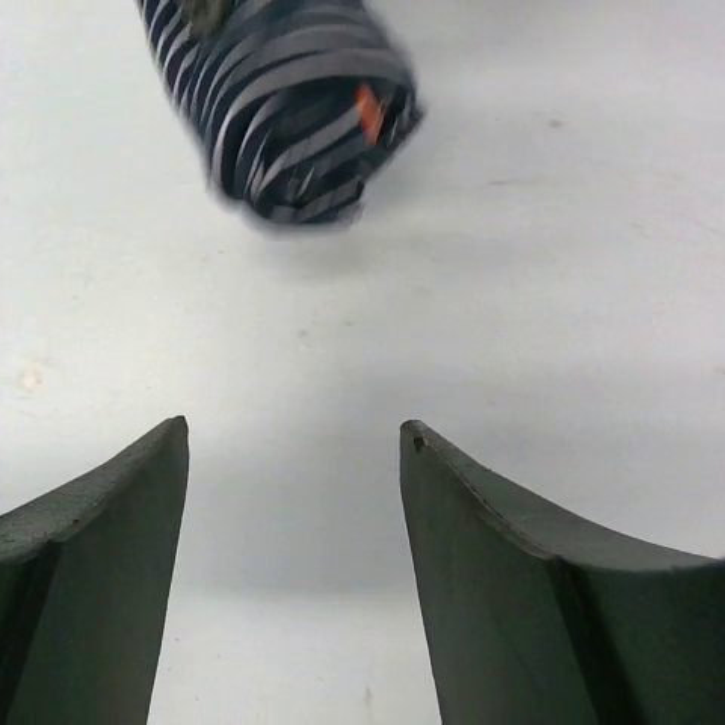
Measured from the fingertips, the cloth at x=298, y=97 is 3 inches away.
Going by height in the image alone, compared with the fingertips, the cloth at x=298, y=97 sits higher.
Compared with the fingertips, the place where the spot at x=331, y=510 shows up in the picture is lower.
